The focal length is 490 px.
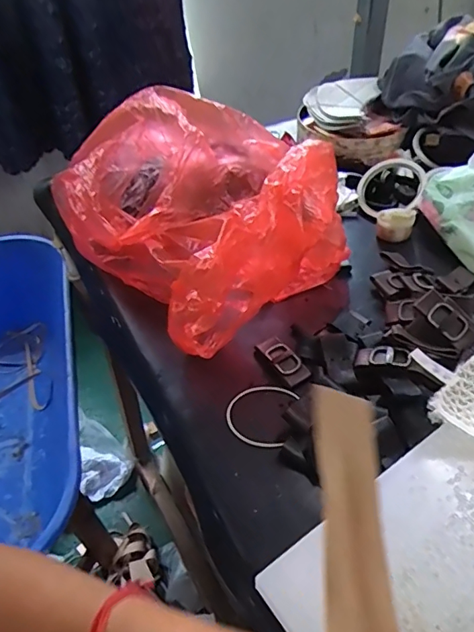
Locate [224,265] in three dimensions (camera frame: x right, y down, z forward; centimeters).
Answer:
(-1.2, -4.7, 45.9)

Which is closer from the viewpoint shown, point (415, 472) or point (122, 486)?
point (415, 472)

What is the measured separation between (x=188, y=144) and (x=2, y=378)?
53.2 cm

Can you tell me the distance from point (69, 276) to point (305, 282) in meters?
0.356

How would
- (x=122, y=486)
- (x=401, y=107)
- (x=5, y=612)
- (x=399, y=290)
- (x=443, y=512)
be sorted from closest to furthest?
1. (x=5, y=612)
2. (x=443, y=512)
3. (x=399, y=290)
4. (x=401, y=107)
5. (x=122, y=486)

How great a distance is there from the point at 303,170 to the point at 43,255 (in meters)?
0.597

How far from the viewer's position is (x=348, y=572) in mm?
244

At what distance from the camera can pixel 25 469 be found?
0.695 metres

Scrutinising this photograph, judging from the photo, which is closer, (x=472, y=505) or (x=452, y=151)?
(x=472, y=505)

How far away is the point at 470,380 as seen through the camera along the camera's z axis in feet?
1.287

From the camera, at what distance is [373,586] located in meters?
0.241

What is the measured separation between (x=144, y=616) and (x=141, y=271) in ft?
1.425

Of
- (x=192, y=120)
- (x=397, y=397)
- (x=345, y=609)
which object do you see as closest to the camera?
(x=345, y=609)

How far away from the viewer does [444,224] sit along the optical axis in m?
0.601

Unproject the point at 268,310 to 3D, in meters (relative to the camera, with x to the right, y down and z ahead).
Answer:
(0.036, -0.006, 0.561)

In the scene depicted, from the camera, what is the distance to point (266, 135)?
690 mm

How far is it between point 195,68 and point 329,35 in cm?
56.4

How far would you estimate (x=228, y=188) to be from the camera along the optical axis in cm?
67.7

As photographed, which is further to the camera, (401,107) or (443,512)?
(401,107)

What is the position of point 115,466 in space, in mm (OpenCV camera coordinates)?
(-288, 358, 1170)

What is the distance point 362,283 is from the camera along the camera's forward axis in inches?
23.09

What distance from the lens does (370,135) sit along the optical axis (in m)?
0.732

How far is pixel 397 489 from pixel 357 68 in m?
0.818
